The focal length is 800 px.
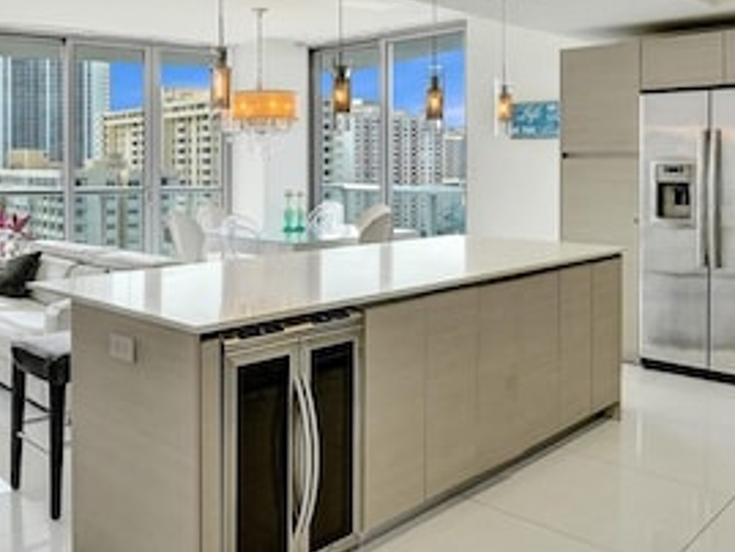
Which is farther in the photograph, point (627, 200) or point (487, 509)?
point (627, 200)

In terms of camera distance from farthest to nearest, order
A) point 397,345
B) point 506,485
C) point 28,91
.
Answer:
point 28,91
point 506,485
point 397,345

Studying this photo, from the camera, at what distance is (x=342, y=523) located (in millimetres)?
2739

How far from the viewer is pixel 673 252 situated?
17.9 feet

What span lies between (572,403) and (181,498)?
2349mm

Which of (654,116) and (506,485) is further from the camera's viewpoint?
(654,116)

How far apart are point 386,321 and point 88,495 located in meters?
1.13

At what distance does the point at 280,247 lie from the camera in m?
6.25

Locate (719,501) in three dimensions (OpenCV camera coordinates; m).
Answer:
(1.31, 0.84, 3.60)

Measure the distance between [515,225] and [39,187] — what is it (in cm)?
461

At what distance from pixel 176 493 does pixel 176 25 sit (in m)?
6.12

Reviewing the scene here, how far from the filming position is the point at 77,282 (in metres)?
2.71

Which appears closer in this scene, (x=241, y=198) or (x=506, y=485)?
(x=506, y=485)

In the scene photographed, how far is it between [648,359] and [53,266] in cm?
394

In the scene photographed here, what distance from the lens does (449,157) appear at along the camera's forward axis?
7931mm

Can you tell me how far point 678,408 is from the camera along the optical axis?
487cm

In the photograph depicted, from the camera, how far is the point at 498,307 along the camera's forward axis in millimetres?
3442

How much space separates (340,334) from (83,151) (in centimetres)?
632

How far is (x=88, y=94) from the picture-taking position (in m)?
7.96

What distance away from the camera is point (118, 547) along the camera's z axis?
8.03 feet

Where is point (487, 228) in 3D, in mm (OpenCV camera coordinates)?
(998, -455, 7420)

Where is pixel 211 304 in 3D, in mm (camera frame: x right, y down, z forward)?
(-485, 87, 2437)

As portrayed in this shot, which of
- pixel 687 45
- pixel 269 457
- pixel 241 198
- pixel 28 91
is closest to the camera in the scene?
pixel 269 457
